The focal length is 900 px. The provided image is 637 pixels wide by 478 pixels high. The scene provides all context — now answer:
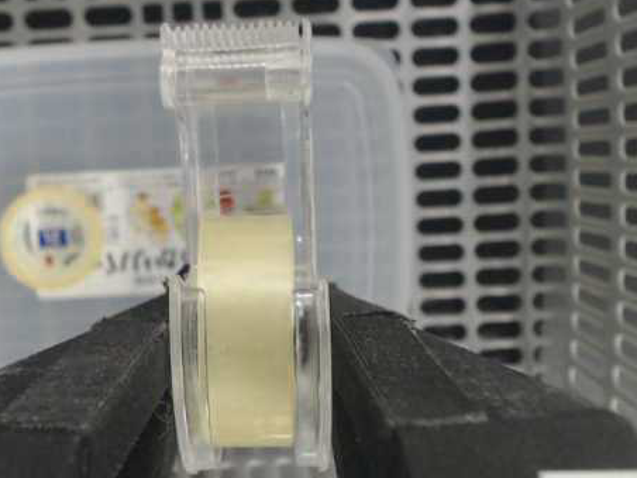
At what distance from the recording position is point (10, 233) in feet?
1.212

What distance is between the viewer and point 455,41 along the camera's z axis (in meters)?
0.465

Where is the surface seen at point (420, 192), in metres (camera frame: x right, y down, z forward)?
(0.054, -0.025, 0.479)

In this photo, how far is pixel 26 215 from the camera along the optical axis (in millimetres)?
373

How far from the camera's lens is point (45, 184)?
1.249ft

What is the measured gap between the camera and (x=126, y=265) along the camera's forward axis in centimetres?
38.6

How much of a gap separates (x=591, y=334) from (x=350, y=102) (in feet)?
0.576

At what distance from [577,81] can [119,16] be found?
0.231 m

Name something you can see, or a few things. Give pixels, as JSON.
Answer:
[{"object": "tape dispenser", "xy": [245, 241]}]

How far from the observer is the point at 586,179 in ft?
1.491

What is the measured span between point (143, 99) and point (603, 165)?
0.716 feet

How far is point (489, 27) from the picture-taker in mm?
471

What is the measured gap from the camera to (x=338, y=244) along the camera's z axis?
0.394 meters

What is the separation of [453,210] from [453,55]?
0.080 metres

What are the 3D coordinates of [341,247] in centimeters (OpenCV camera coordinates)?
(1.0, 0.4, 39.4)
